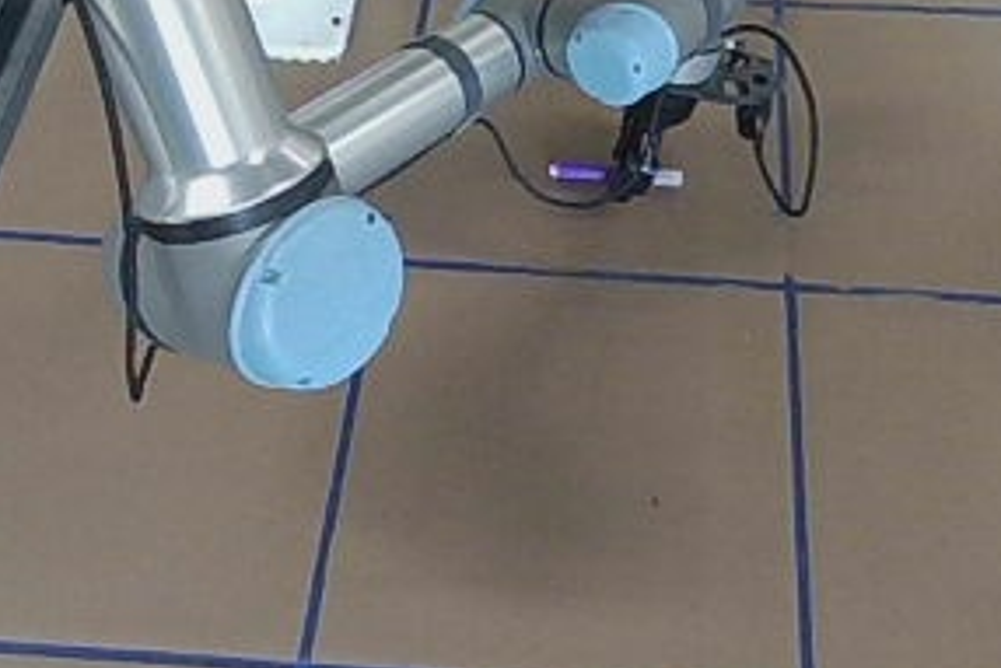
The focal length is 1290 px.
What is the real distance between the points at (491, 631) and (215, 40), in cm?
55.2
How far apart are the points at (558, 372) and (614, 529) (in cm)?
16.3
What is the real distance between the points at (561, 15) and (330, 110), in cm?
21.3
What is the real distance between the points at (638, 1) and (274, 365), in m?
0.437
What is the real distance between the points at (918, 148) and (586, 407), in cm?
47.1
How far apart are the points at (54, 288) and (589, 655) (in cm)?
61.6
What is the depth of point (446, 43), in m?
1.023
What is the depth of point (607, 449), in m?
1.136
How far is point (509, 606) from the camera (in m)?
1.052
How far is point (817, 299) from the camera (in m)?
1.232
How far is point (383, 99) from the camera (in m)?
0.968
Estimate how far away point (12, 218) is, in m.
1.279
